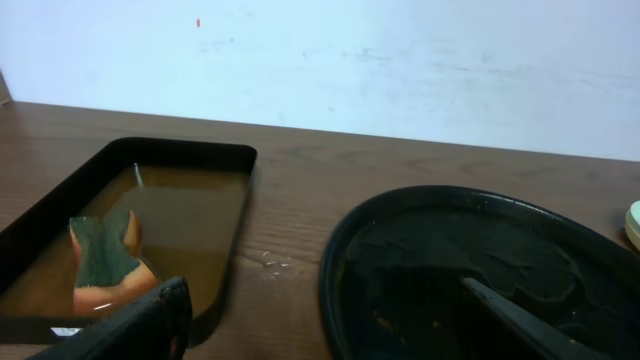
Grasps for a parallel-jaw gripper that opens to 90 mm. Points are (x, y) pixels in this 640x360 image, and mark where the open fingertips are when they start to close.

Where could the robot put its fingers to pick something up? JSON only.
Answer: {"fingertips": [[65, 275], [152, 251]]}

